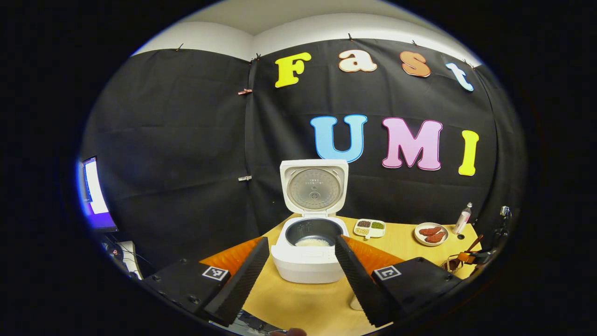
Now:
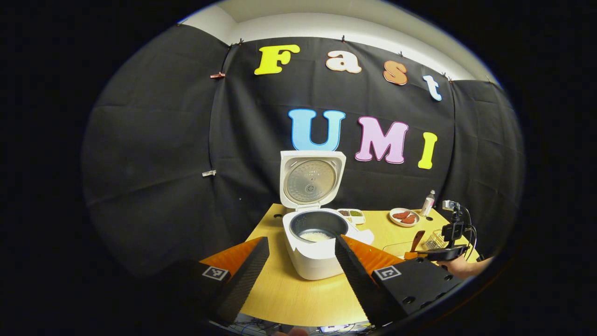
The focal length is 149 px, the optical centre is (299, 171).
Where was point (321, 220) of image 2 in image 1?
[324, 227]
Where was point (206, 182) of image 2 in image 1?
[242, 185]
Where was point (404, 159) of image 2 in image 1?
[441, 165]
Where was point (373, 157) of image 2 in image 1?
[403, 163]
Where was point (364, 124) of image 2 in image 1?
[389, 127]
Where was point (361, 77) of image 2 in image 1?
[379, 74]
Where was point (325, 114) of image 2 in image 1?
[346, 119]
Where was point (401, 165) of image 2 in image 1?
[437, 172]
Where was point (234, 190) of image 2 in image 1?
[268, 194]
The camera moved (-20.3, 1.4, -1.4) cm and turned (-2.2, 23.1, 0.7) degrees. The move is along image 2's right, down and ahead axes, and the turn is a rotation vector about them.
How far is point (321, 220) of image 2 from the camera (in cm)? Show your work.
Same point in image 1: (324, 227)
Lens distortion: too large to triangulate
Depth by eye: about 55.9 cm
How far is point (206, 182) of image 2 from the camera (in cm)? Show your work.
Same point in image 1: (242, 185)
Lens distortion: too large to triangulate
Depth by eye: about 79.7 cm
